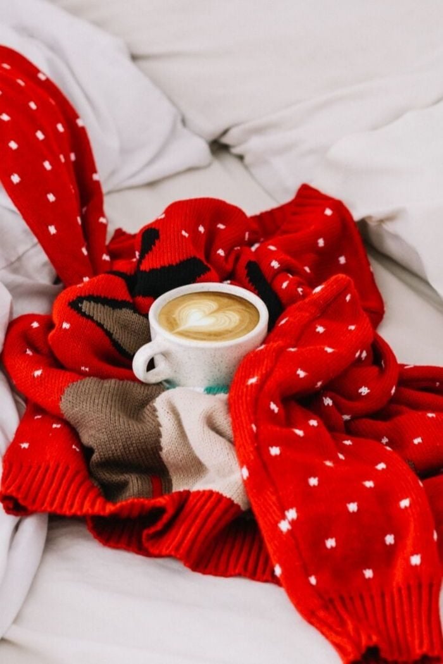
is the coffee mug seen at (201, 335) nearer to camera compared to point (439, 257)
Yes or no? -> Yes.
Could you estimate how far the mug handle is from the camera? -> 36.9 inches.
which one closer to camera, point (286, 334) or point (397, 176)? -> Point (286, 334).
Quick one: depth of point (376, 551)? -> 33.0 inches.
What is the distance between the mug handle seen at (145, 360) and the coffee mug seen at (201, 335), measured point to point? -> 1.9 inches.
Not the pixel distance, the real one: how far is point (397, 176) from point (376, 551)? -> 18.8 inches.
